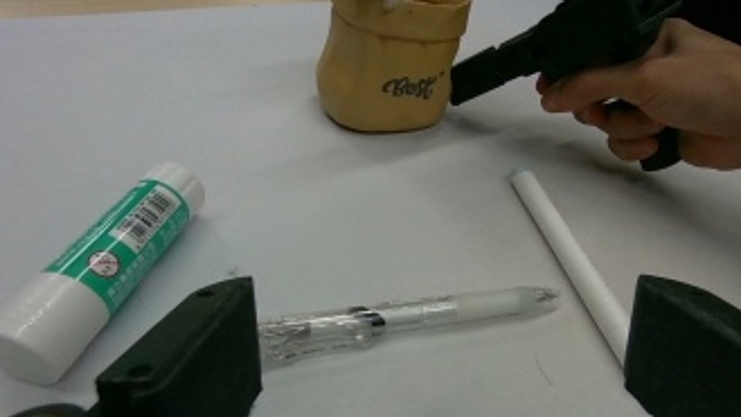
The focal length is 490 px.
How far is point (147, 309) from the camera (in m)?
0.18
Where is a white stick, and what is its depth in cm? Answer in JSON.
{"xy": [568, 255], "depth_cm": 23.5}
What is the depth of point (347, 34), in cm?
26.4
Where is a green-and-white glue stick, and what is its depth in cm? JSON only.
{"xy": [91, 269], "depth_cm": 16.1}
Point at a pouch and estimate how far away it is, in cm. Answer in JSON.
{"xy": [388, 66], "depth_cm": 26.7}
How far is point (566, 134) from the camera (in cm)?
35.0
